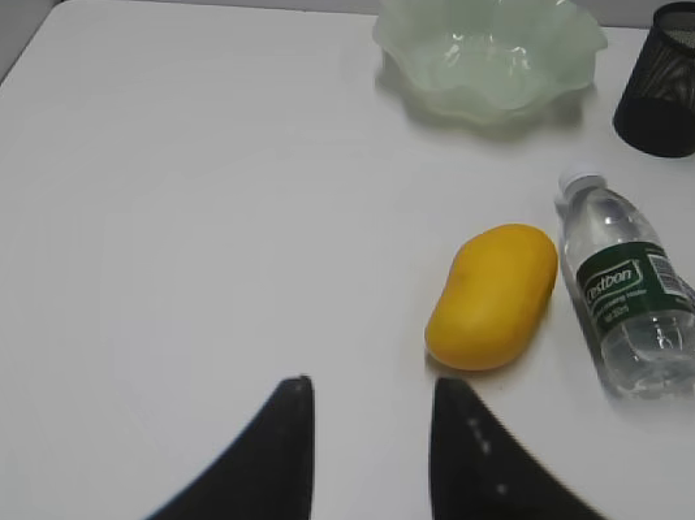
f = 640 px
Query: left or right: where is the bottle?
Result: right
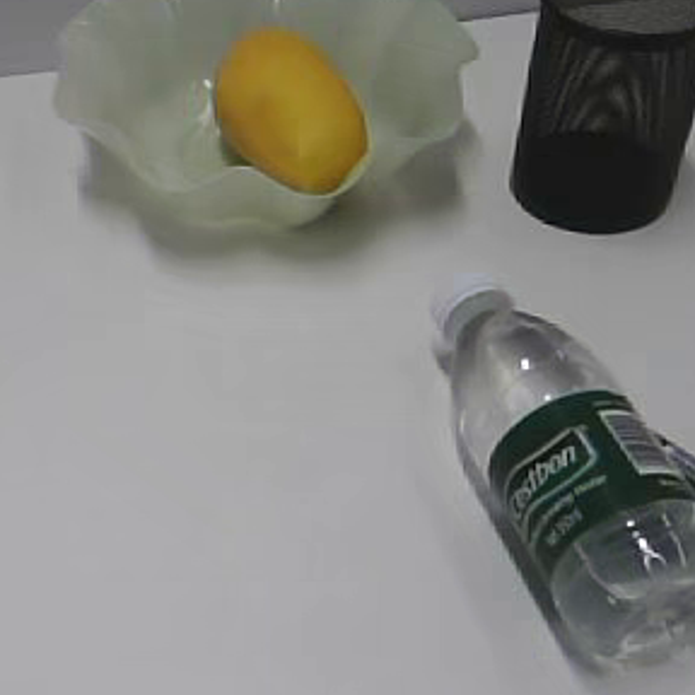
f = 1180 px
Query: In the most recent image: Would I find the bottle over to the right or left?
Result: right
